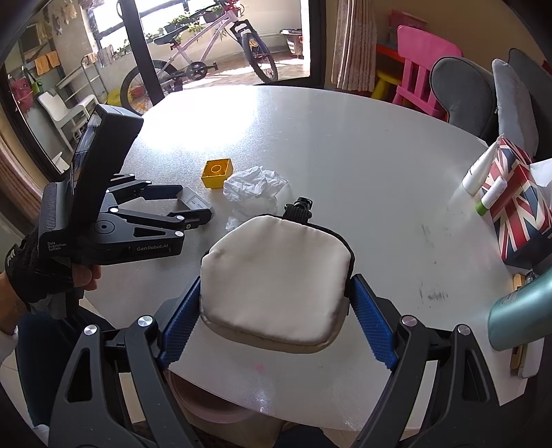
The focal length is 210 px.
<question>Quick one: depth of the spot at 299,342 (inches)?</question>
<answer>It's roughly 3 inches from the lens.</answer>
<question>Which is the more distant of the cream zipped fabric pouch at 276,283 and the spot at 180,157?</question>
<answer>The spot at 180,157, by depth.</answer>
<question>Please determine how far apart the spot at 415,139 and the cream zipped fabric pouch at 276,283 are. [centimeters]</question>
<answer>It's about 35 centimeters.</answer>
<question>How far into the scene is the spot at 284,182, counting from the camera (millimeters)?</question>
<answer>The spot at 284,182 sits about 236 millimeters away.</answer>
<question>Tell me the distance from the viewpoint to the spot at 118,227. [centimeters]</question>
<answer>About 13 centimeters.</answer>
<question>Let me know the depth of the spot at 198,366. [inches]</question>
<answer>Looks like 6 inches.</answer>
